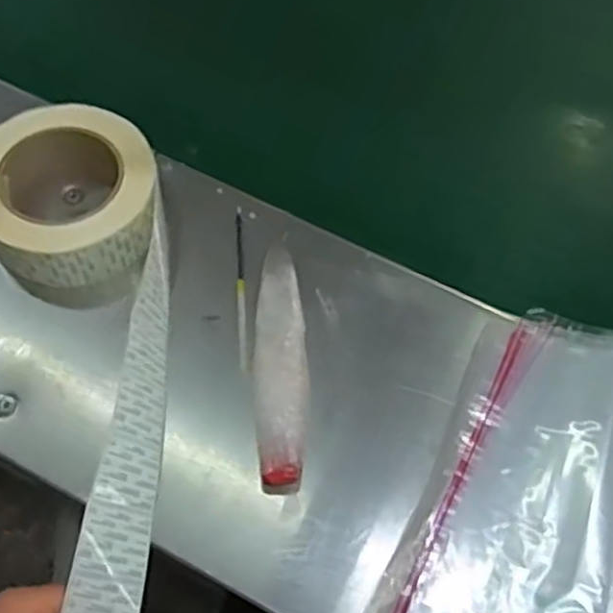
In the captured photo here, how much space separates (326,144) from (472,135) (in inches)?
6.88

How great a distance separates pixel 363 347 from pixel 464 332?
0.07 m

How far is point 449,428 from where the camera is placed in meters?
0.43

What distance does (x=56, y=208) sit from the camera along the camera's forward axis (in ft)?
1.75

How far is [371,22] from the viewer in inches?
34.50

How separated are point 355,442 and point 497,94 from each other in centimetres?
55.8

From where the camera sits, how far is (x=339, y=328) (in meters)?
0.48

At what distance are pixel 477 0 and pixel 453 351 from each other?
20.60 inches

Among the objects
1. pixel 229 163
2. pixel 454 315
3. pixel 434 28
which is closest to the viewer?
pixel 454 315

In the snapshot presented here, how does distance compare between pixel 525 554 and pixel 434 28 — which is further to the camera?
pixel 434 28

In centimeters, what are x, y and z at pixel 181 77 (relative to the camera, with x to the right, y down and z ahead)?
(-15.6, -28.2, 93.8)

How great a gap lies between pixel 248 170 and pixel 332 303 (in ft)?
1.62

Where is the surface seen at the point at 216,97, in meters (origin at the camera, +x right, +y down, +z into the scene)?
(-0.112, -0.258, 0.939)

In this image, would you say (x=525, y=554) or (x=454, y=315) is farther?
(x=454, y=315)

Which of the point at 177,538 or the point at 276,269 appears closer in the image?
the point at 177,538

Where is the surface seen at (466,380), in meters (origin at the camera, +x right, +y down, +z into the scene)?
(0.098, 0.046, 0.454)

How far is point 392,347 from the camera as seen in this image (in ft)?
1.55

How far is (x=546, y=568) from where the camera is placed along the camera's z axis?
39.4 centimetres

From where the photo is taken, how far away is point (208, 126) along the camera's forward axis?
944 millimetres

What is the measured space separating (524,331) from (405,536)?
15.7 cm

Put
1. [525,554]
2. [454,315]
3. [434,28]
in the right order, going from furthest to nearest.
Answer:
1. [434,28]
2. [454,315]
3. [525,554]

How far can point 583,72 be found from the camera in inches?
31.71

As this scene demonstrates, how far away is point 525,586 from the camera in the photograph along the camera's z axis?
39.1 centimetres
